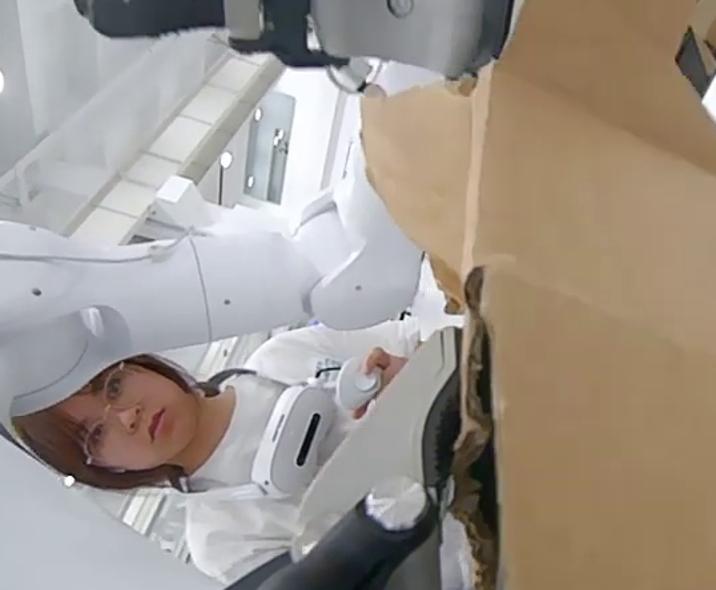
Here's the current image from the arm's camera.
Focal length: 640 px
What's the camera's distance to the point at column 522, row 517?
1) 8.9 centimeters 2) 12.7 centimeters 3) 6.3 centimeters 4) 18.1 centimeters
3
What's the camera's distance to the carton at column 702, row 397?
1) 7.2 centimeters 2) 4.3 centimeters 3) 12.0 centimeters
1
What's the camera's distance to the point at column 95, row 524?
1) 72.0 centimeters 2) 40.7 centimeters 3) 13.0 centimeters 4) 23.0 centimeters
2
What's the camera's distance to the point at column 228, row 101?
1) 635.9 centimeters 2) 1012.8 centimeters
1
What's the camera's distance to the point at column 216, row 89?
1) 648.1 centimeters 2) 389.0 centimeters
1
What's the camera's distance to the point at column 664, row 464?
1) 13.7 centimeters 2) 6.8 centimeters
2
